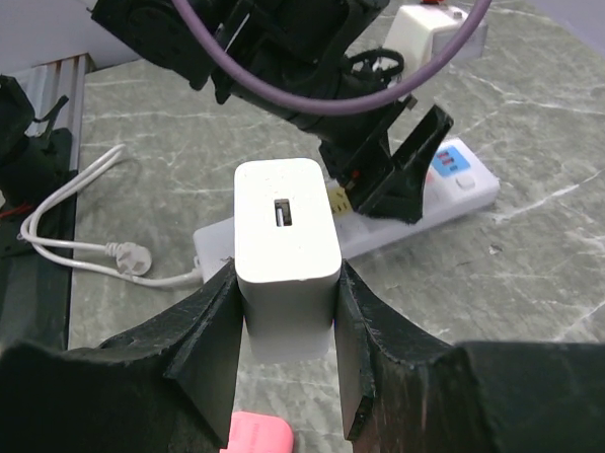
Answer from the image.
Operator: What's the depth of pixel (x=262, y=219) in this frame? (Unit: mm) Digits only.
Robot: 128
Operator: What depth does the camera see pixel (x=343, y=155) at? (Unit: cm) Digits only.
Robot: 32.8
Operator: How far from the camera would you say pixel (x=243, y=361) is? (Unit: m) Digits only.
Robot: 0.350
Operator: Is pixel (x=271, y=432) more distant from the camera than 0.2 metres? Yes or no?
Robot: yes
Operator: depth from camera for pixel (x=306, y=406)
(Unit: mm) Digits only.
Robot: 324
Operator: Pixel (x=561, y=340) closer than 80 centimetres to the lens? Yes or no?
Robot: yes
